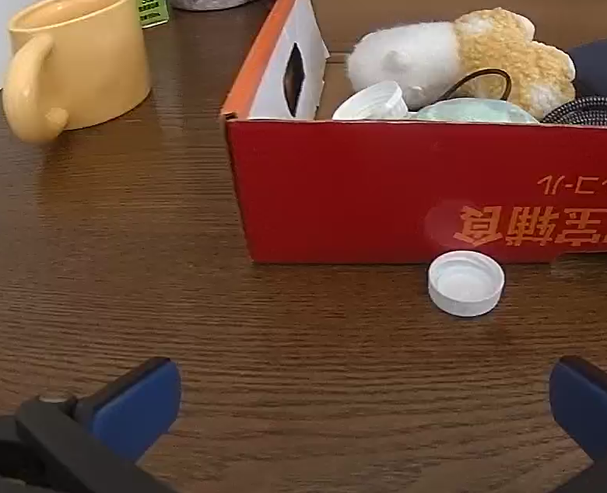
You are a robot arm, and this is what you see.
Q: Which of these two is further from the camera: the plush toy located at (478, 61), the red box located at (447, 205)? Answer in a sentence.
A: Checking the plush toy located at (478, 61) against the red box located at (447, 205), the farther from the camera turns out to be the plush toy.
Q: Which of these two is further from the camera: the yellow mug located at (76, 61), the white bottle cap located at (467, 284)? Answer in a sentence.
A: Checking the yellow mug located at (76, 61) against the white bottle cap located at (467, 284), the farther from the camera turns out to be the yellow mug.
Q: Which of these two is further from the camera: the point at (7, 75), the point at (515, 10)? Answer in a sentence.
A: Checking the point at (7, 75) against the point at (515, 10), the farther from the camera turns out to be the point at (515, 10).
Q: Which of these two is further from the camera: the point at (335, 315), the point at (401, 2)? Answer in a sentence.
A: Checking the point at (335, 315) against the point at (401, 2), the farther from the camera turns out to be the point at (401, 2).
